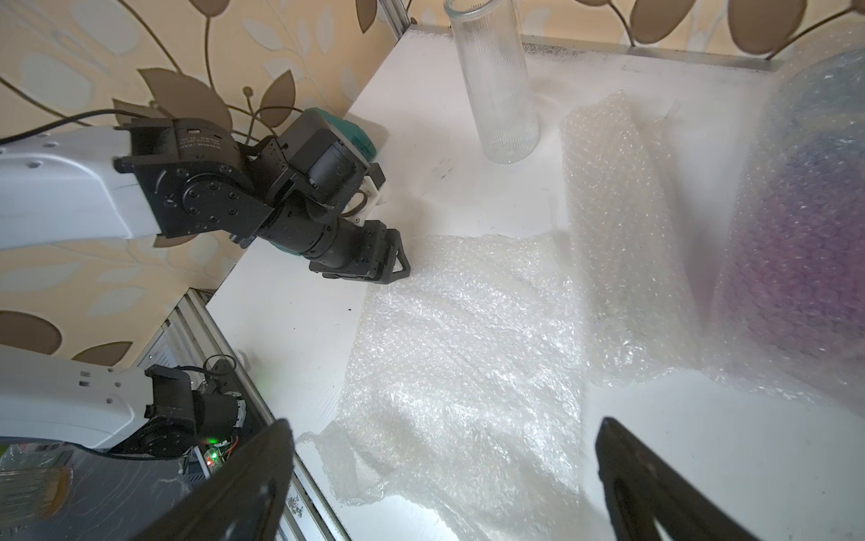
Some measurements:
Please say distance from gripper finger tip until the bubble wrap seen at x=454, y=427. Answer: 27.9 cm
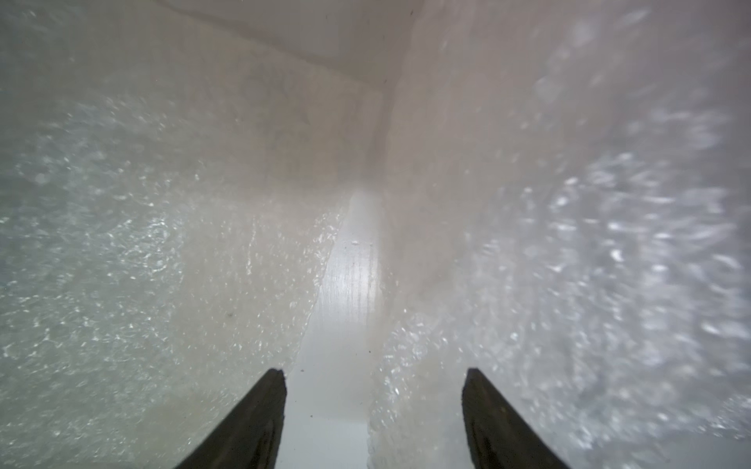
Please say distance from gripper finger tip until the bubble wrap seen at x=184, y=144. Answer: 15.2 cm
